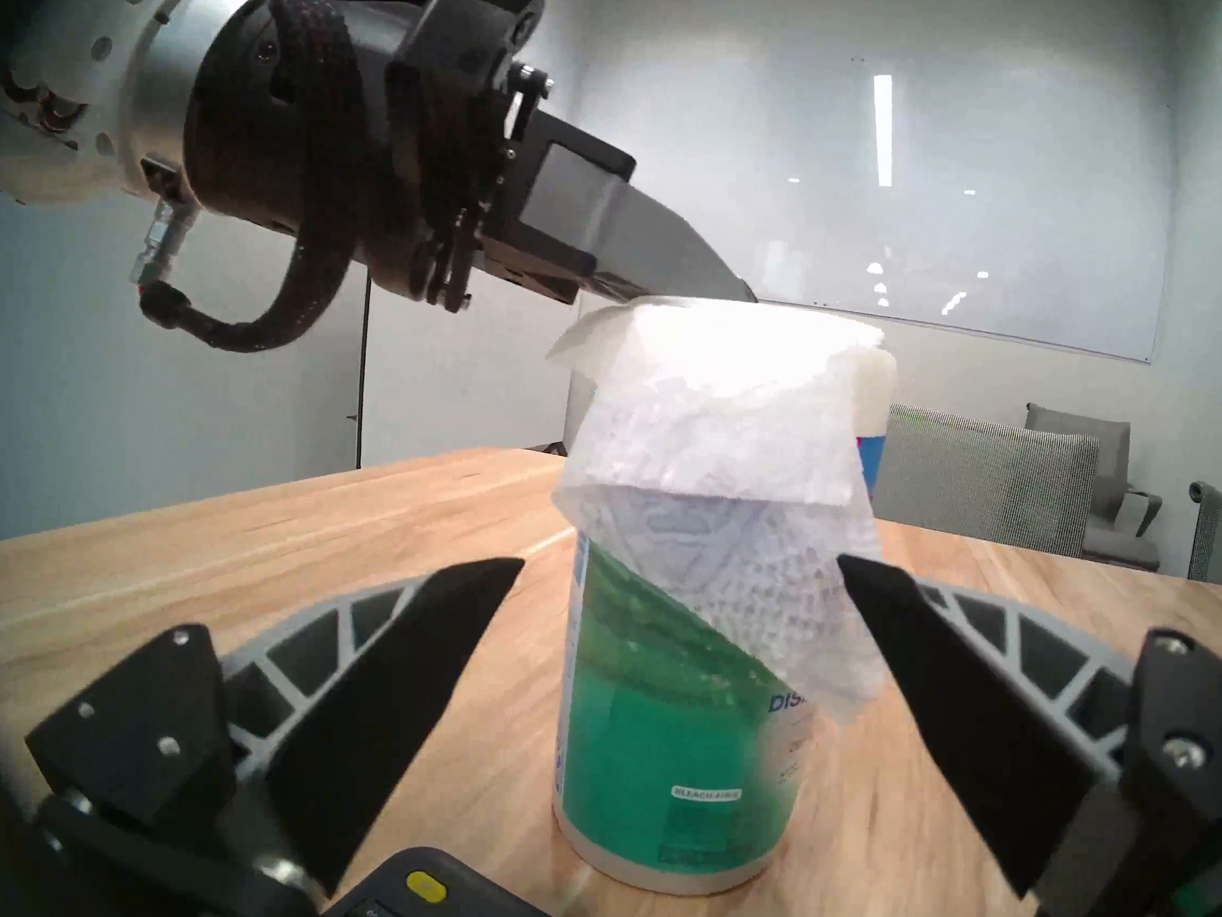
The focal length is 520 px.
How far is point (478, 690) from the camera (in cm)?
27.7
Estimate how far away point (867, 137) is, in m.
2.292
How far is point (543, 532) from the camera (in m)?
0.520
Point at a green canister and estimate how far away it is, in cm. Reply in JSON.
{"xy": [666, 727], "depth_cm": 15.9}
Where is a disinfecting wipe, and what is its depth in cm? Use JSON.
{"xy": [710, 442], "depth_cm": 12.7}
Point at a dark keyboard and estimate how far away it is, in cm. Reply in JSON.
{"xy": [414, 905], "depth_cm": 13.4}
